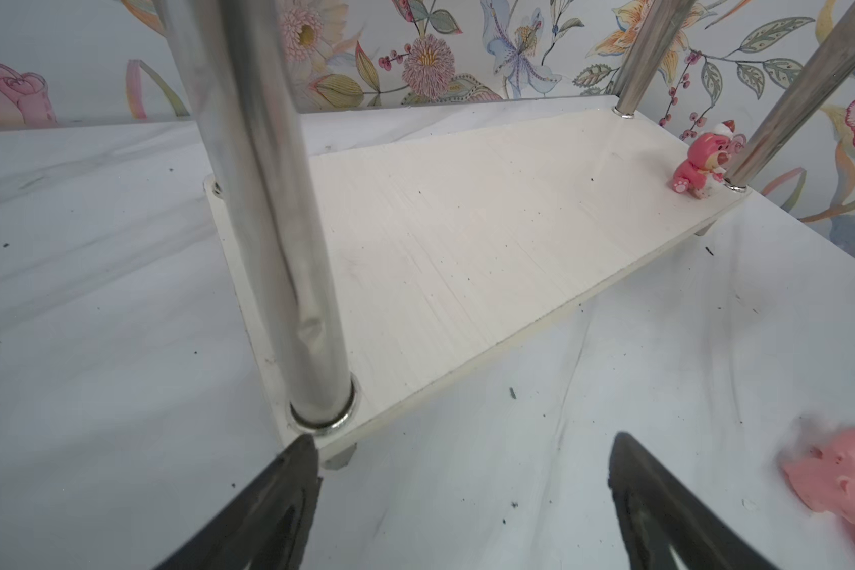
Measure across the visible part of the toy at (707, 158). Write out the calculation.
Real size ≈ 3.9 cm
Opposite edges: (689, 147), (725, 168)
Size in pixels = sqrt((725 - 689)^2 + (168 - 147)^2) = 42 px
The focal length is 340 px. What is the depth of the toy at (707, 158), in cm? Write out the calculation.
Depth = focal length * real size / size in pixels = 340 * 3.9 / 42 = 31.6 cm
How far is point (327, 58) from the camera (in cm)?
45.0
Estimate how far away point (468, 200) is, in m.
0.27
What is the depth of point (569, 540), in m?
0.19
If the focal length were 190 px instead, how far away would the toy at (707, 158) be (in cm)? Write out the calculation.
Depth = focal length * real size / size in pixels = 190 * 3.9 / 42 = 17.6 cm
